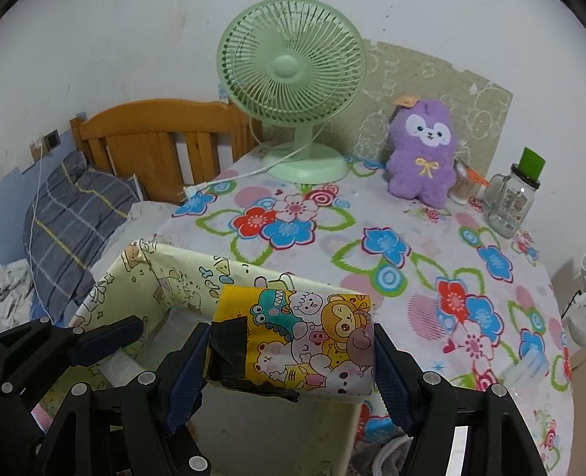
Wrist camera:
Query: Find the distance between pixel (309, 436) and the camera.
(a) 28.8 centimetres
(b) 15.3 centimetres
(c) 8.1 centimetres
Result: b
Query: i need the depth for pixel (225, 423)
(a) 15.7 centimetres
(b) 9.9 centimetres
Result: a
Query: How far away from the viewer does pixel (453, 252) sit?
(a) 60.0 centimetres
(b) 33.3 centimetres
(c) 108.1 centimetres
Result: b
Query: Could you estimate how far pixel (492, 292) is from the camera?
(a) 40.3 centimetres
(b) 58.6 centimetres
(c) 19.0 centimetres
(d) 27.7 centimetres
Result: d
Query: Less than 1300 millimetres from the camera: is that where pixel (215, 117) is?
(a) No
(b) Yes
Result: b
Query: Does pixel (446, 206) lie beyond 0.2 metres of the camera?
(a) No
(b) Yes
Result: b
